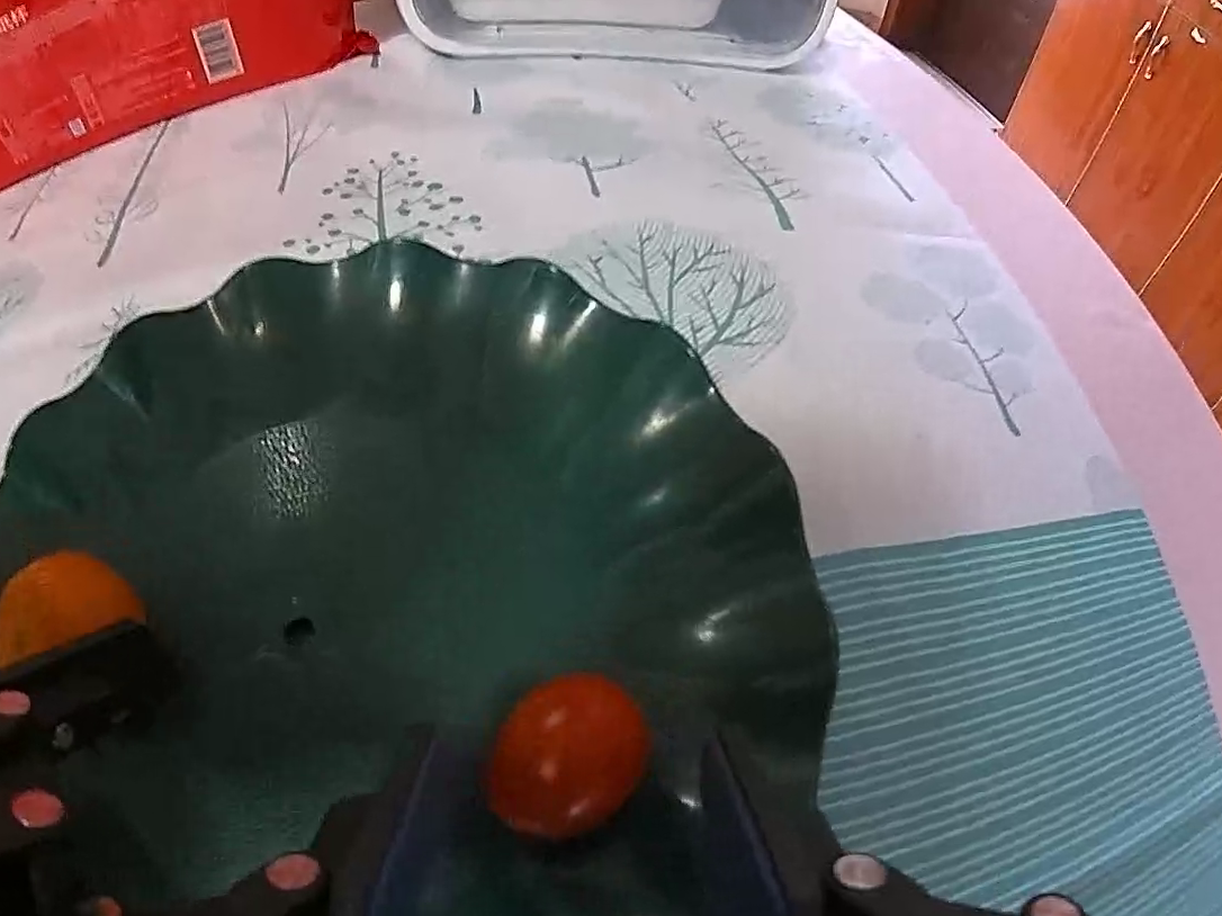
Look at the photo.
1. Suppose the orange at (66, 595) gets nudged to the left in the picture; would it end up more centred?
no
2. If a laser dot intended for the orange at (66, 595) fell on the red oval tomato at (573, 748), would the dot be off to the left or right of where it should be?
right
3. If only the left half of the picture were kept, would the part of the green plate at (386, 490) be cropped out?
no
